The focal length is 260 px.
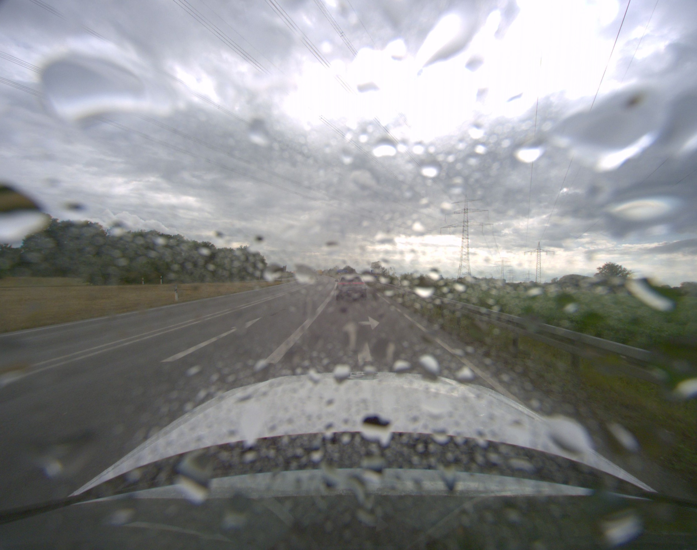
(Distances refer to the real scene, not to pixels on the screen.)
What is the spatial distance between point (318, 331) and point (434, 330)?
3.06 meters

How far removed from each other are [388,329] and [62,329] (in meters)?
9.58

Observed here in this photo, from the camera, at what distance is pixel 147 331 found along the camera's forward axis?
23.4 feet

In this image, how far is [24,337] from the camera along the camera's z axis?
270 inches

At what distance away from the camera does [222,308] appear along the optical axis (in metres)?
11.9

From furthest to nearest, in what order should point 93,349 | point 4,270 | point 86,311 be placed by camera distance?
point 4,270 → point 86,311 → point 93,349

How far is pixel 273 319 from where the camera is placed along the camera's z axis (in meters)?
8.89

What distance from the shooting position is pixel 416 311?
10356 mm

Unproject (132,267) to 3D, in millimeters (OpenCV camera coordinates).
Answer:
(-42897, -1207, 50736)

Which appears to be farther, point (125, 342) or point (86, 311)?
point (86, 311)

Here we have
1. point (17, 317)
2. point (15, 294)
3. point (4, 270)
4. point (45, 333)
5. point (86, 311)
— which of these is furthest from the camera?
point (4, 270)

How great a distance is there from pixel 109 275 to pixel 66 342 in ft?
182

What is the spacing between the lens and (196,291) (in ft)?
77.3

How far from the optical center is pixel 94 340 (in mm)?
6255

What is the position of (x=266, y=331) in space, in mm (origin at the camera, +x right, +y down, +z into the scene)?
(-2309, 1535, 6964)

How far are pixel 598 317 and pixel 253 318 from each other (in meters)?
30.5

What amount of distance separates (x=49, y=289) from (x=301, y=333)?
3108 centimetres

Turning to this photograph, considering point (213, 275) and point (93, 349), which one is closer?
point (93, 349)

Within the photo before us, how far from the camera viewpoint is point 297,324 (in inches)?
310

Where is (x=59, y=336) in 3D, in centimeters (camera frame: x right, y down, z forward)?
(-761, 161, 676)

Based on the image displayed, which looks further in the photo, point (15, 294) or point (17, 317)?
point (15, 294)

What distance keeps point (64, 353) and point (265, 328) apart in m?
3.94

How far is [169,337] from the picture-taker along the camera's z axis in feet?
21.5
